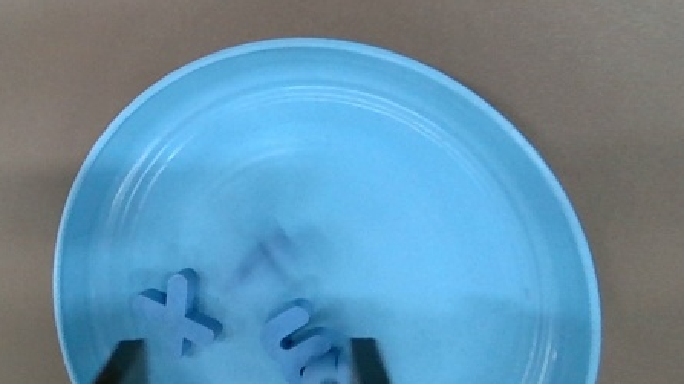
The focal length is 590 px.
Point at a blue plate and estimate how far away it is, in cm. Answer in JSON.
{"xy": [332, 175], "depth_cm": 22.8}
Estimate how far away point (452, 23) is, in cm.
21.6
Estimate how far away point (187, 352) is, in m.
0.245
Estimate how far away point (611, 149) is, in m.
0.209
